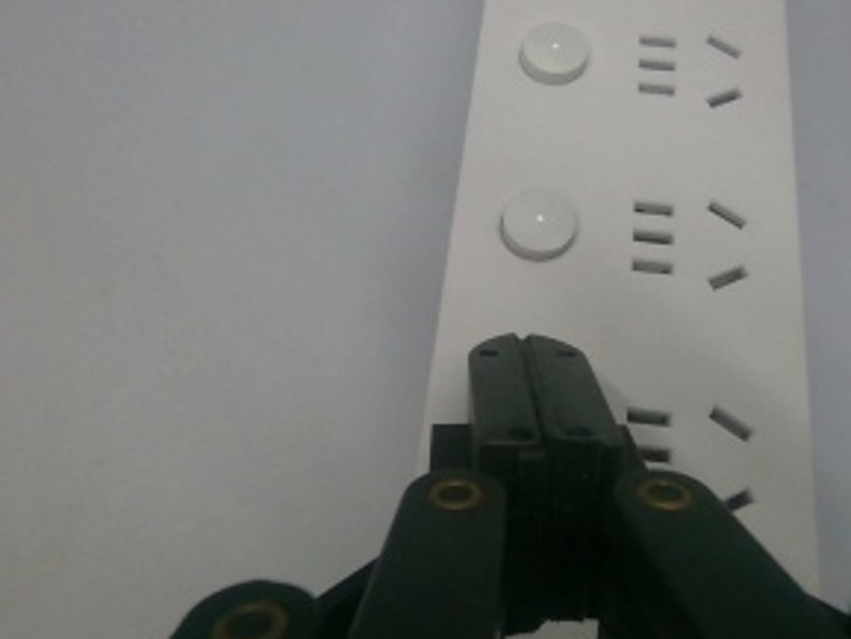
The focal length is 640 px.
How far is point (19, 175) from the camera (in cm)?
16.3
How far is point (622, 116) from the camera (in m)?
0.131
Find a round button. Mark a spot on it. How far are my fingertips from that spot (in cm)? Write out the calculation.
Where the fingertips would meet: at (503, 390), depth ≈ 11.2 cm
Round button: at (555, 51), depth ≈ 13.5 cm
Ahead = object depth − fingertip depth = 13.5 − 11.2 = 2.3 cm
Right of the fingertips ≈ 1.3 cm
Down from the fingertips ≈ -7.0 cm
Total distance = √(ahead² + right² + down²) = √(2.3² + 1.3² + (-7.0)²) = 7.5 cm
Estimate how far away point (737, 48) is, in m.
0.137
